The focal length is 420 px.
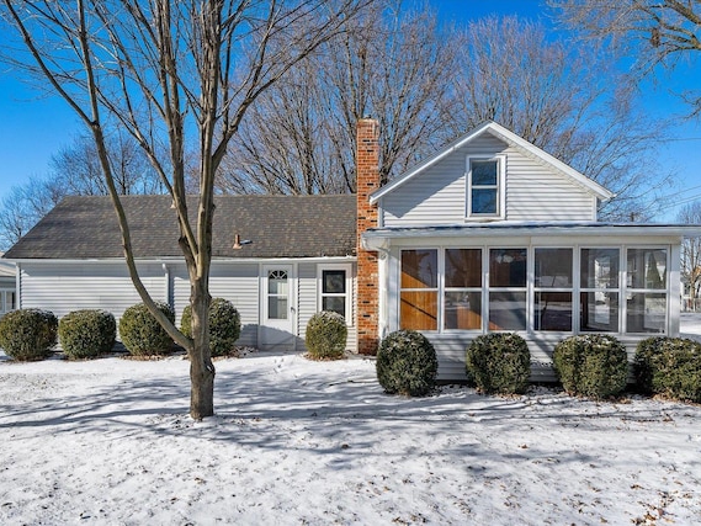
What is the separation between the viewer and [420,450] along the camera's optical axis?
15.2 feet

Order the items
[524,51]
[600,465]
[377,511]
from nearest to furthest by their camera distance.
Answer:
[377,511] → [600,465] → [524,51]

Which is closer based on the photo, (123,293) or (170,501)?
(170,501)

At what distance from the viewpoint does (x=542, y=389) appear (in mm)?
7323

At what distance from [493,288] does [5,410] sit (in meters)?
7.96

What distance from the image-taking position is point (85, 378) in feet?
26.6

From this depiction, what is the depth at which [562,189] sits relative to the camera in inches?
375

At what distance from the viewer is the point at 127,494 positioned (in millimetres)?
3681

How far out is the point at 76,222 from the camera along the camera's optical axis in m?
12.8

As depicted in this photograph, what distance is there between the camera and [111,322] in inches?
416

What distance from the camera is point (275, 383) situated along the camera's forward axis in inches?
303

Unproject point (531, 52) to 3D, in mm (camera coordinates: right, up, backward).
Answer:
(8261, 9606, -19252)

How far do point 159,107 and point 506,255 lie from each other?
6.15 metres

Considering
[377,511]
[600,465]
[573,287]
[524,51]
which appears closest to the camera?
[377,511]

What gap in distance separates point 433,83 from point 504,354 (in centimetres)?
1503

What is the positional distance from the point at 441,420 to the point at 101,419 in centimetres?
455

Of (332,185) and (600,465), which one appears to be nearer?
(600,465)

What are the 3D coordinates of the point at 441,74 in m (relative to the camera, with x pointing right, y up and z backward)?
(4.03, 8.33, -18.67)

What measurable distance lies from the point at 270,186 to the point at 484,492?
745 inches

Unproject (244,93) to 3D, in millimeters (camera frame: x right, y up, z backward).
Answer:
(-1553, 2495, -6202)

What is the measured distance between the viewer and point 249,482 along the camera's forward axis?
12.8 feet

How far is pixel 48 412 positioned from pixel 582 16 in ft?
41.5

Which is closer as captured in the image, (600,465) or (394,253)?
(600,465)
